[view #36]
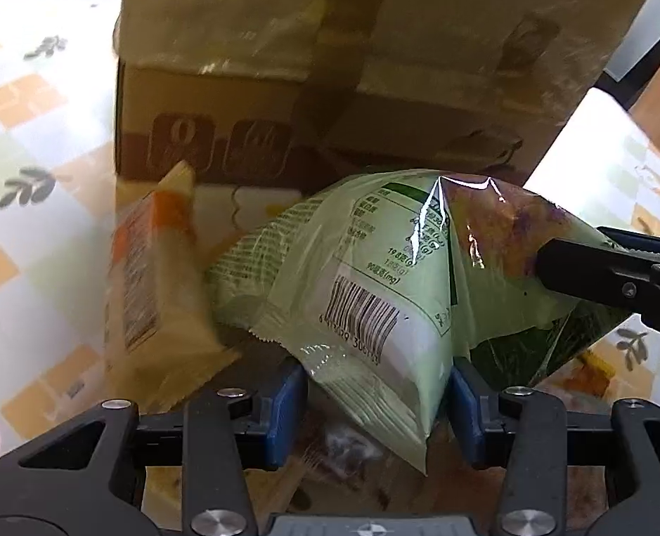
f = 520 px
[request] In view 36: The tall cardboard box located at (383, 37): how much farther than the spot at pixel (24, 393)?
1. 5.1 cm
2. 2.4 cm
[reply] 1
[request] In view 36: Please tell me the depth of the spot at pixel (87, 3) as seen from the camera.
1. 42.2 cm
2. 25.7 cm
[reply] 1
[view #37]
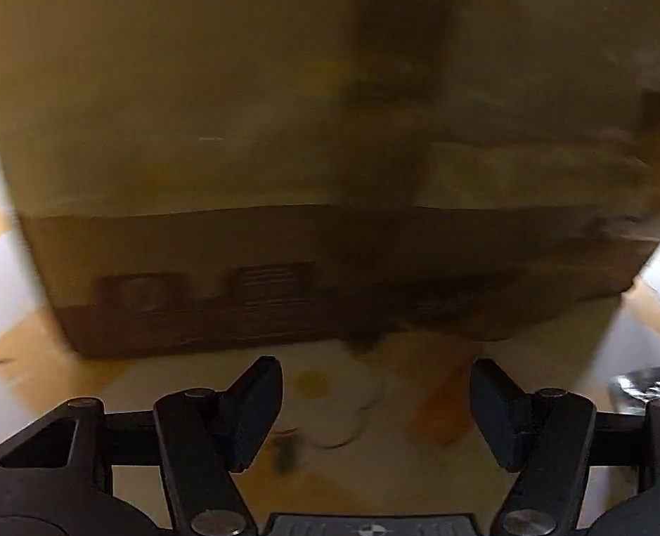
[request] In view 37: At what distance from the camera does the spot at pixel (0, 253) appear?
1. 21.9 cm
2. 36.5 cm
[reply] 1
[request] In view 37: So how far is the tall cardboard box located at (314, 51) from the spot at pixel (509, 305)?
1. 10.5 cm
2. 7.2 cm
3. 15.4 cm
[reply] 3
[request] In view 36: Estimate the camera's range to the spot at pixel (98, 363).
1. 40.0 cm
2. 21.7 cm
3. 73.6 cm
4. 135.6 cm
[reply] 2
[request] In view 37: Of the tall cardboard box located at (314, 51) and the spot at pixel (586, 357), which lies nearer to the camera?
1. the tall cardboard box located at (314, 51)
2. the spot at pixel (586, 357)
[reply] 1
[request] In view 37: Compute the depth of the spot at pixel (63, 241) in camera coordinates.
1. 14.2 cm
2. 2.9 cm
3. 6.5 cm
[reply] 1
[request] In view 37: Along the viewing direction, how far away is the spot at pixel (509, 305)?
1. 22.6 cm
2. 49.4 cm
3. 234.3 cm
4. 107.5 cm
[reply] 1
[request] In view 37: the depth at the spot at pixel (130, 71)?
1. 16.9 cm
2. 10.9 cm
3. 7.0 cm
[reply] 2
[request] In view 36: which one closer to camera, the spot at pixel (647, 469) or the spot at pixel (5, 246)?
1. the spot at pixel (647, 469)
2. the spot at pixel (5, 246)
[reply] 1
